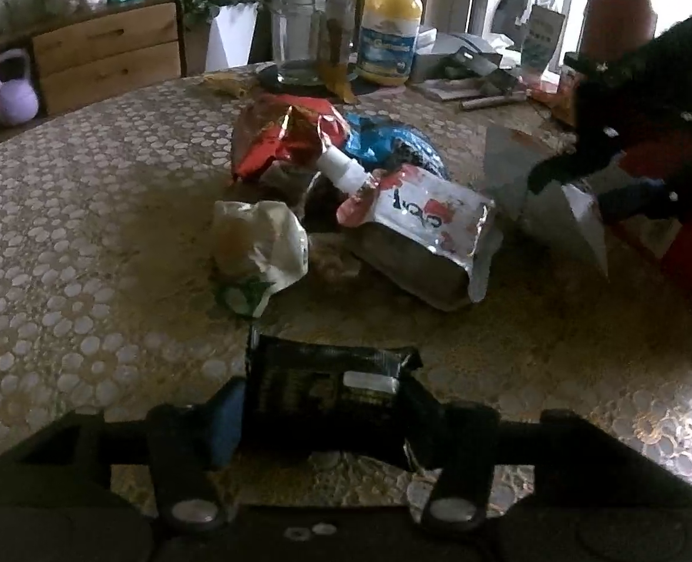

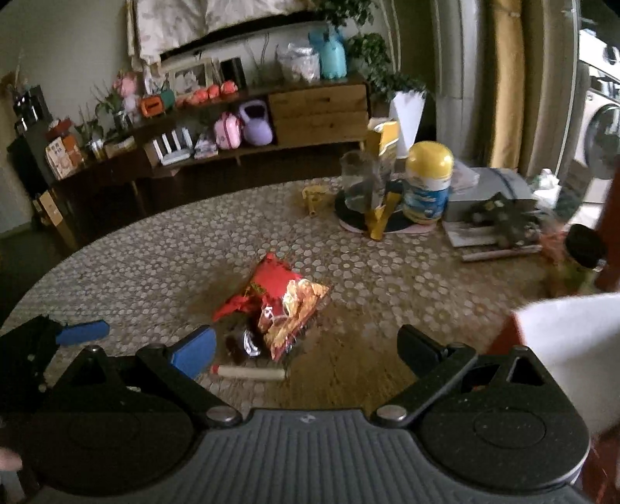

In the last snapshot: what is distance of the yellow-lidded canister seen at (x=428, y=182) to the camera 13.0 inches
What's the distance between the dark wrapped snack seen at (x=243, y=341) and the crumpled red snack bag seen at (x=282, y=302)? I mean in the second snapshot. 2.1 inches
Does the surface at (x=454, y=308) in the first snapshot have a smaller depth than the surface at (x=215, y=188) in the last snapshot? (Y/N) Y
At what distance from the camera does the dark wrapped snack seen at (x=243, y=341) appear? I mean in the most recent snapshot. 10.5 inches
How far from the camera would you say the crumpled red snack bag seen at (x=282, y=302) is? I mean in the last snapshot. 10.6 inches
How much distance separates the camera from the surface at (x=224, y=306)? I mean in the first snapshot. 8.0 inches
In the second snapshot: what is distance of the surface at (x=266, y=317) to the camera 10.5 inches
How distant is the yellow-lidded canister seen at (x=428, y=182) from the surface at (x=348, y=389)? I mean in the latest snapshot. 10.1 inches
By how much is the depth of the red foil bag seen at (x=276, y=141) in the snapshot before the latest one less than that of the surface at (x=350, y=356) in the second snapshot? 1.4 inches
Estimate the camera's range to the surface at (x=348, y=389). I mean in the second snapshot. 9.6 inches
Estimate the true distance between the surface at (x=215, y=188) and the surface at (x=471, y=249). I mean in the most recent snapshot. 58.6 inches
